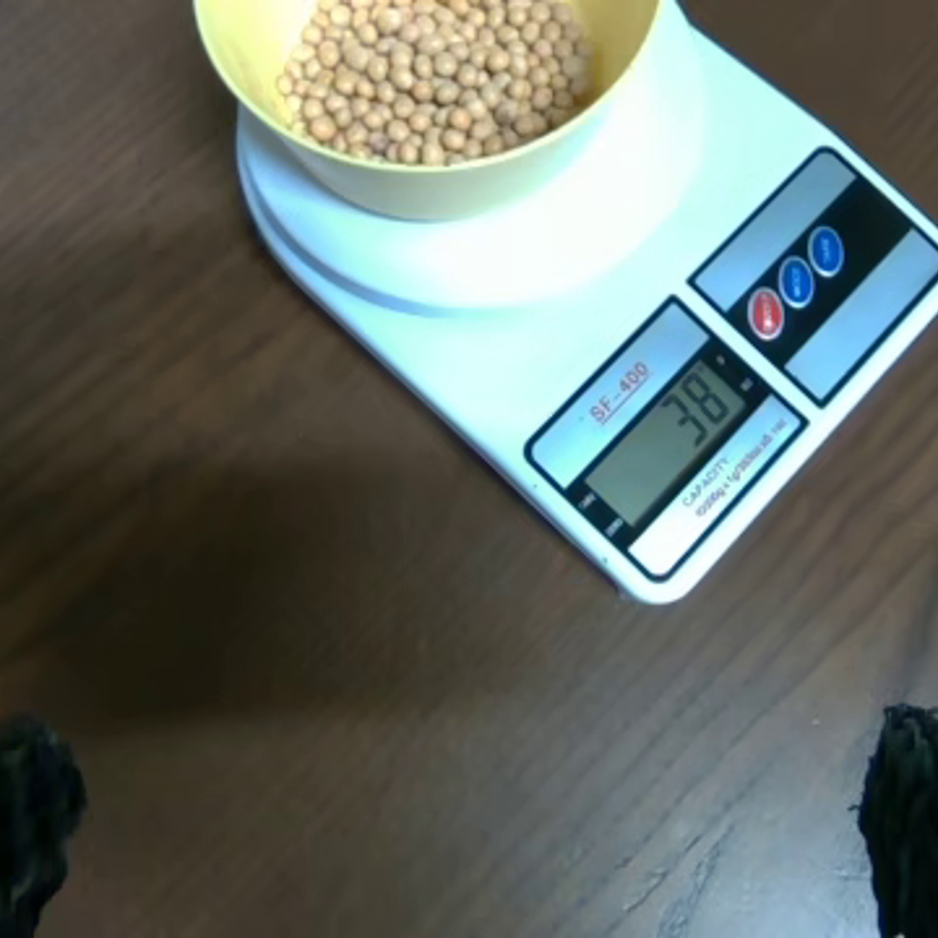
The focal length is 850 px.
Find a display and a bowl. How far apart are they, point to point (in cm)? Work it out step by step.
Display: pixel (686, 426), depth ≈ 24.6 cm
Bowl: pixel (373, 191), depth ≈ 21.3 cm
Offset across the image ≈ 10.4 cm
Depth offset = 24.6 - 21.3 = 3.3 cm
Distance = sqrt(offset across the image^2 + depth offset^2) = sqrt(10.4^2 + 3.3^2) = 10.9 cm
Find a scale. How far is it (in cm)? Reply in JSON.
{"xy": [644, 326], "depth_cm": 25.2}
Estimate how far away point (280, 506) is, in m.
0.26
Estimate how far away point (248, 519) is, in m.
0.26
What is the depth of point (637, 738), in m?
0.24
